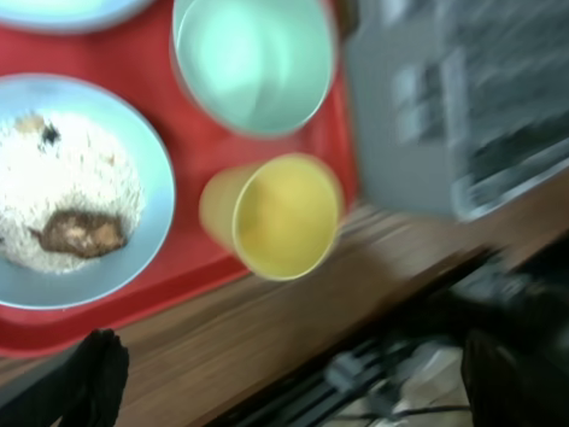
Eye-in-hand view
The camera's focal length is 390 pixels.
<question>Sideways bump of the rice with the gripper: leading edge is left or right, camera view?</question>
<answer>left</answer>
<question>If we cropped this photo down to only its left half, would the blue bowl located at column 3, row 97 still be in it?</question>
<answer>yes</answer>
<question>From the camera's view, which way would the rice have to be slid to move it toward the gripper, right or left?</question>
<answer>right</answer>
